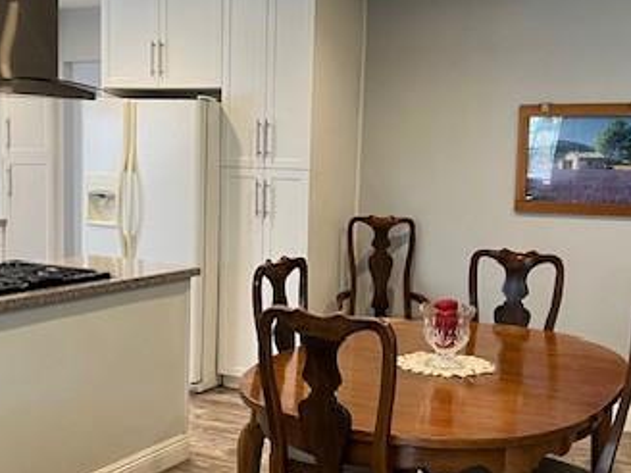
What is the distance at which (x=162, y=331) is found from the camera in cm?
389

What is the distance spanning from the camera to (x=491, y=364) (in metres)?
2.96

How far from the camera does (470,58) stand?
16.5 ft

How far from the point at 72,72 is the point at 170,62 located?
5.76 feet

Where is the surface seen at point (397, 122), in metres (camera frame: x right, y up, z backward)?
(0.47, 0.66, -5.26)

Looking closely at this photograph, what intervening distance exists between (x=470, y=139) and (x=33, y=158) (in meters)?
3.08

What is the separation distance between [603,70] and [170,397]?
2.73 metres

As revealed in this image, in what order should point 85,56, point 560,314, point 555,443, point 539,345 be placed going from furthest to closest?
1. point 85,56
2. point 560,314
3. point 539,345
4. point 555,443

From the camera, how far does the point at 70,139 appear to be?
22.0 ft

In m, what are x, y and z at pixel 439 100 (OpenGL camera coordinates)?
(0.69, 0.76, -5.13)

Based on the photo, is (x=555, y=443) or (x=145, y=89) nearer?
(x=555, y=443)

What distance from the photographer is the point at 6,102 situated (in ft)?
19.9

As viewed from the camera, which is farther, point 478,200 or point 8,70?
point 478,200

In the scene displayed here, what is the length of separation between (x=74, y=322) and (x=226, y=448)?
3.92ft

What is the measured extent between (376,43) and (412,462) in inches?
138

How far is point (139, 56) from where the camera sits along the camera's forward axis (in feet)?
17.6

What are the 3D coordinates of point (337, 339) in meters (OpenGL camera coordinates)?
(0.05, -0.24, -2.12)

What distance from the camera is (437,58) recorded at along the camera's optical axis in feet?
16.8

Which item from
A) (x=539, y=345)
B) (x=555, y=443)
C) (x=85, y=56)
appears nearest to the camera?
(x=555, y=443)

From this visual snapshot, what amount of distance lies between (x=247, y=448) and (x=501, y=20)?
10.3ft

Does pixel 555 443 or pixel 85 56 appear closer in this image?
pixel 555 443

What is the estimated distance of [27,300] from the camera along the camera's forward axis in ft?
10.3

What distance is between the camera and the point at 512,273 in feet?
12.6
